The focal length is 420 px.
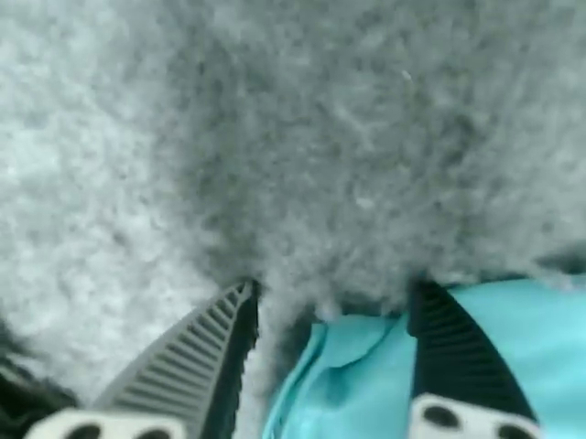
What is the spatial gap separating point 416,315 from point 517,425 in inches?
1.53

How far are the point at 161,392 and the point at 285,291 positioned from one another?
0.185 feet

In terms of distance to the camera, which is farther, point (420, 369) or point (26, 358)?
point (26, 358)

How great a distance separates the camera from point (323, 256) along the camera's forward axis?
0.418 feet

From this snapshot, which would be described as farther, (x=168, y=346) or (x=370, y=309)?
(x=370, y=309)

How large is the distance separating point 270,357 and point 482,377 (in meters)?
0.077

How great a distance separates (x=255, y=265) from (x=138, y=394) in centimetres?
5.4

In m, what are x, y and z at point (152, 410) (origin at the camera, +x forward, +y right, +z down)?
(0.081, -0.026, 0.037)

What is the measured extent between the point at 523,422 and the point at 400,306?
0.062 meters

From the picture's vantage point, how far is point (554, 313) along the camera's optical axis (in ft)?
0.410

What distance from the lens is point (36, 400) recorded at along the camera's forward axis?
135 mm

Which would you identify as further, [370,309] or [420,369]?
[370,309]

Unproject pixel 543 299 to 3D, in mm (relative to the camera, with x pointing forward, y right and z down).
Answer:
(126, 78, 25)

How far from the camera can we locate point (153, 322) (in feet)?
0.441

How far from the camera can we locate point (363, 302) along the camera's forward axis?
13.6 cm

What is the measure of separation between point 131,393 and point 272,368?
72 mm

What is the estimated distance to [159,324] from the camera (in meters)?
0.135

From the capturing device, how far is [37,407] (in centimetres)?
13.5

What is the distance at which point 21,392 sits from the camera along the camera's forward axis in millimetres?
134

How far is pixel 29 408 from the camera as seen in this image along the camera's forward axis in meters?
0.135

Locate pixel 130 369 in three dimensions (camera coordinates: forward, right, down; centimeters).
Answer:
(9.0, -3.4, 3.3)
